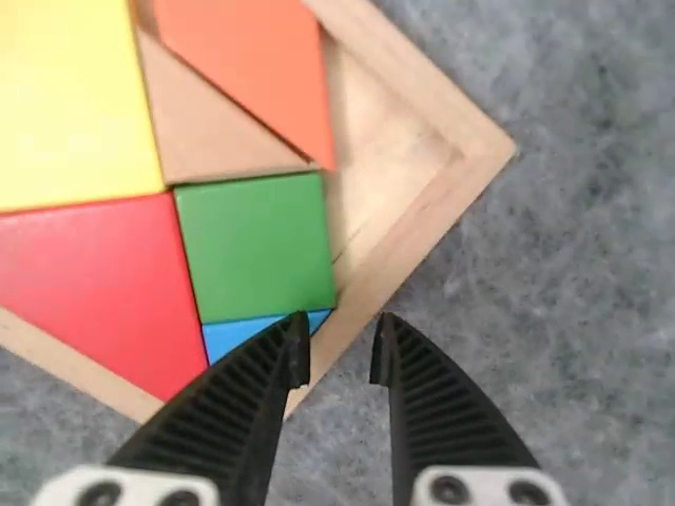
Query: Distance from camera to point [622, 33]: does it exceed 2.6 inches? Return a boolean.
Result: true
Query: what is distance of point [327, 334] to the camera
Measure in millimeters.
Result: 130
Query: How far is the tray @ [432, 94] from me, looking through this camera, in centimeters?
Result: 11.5
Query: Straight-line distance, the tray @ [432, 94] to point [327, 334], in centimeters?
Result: 6.8
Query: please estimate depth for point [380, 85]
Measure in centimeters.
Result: 12.0
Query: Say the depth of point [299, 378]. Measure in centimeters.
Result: 11.4
